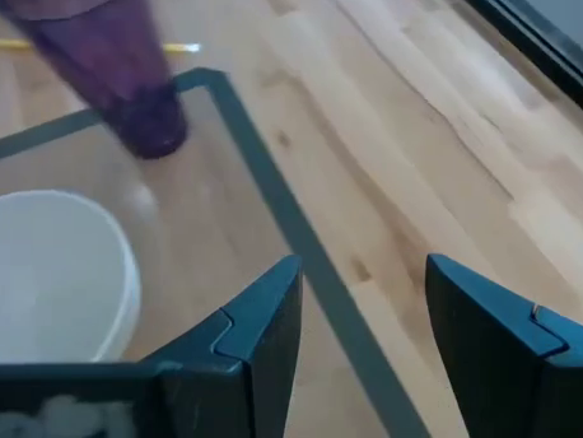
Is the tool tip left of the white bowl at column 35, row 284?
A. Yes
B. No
B.
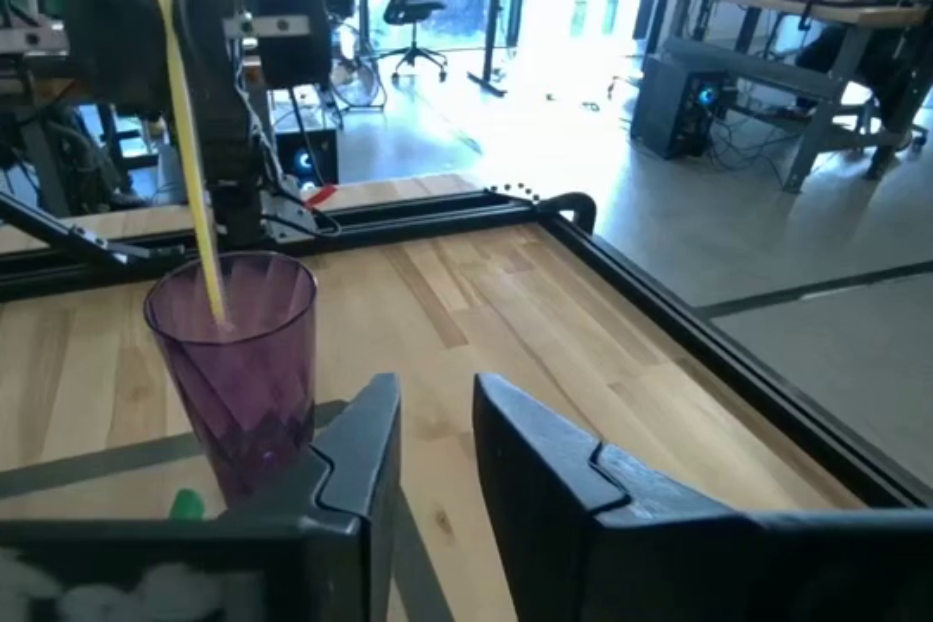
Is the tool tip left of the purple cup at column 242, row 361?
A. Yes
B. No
B.
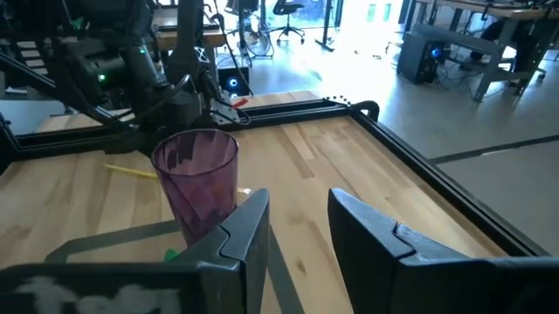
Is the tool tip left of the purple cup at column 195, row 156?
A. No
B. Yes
A.
